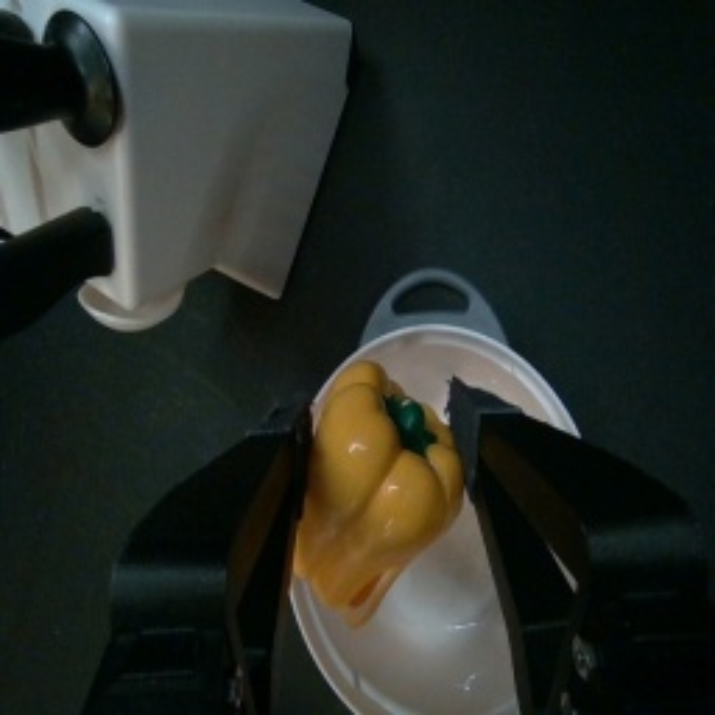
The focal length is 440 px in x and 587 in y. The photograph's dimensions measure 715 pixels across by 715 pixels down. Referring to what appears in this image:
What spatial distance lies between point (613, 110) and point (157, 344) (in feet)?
0.789

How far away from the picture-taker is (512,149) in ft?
0.655

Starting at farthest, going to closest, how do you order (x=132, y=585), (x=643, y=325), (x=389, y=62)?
1. (x=389, y=62)
2. (x=643, y=325)
3. (x=132, y=585)

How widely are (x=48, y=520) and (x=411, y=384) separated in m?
0.220

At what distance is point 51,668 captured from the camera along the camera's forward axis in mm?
246

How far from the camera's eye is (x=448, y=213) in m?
0.205

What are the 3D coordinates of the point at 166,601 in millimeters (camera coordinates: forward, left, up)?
(69, 31, -30)

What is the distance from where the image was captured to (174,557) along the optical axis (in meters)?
0.071

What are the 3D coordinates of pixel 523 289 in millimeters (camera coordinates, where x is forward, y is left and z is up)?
(195, -73, 22)

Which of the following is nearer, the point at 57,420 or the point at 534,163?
the point at 534,163

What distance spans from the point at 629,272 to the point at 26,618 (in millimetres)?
346

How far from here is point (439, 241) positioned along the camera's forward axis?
20.5cm

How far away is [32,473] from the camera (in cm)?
25.8

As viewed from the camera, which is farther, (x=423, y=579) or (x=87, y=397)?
(x=87, y=397)

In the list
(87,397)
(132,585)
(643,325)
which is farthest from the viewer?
(87,397)

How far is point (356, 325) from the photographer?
21.3cm

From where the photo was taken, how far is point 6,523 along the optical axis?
0.853 ft

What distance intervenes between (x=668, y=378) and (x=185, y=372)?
228mm

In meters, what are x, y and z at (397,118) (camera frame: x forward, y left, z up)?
(0.215, -0.019, 0.087)

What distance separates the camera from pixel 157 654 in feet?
0.222

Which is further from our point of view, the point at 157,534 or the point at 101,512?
the point at 101,512

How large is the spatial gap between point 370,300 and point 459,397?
88 millimetres

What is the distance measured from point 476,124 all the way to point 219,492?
0.176 meters
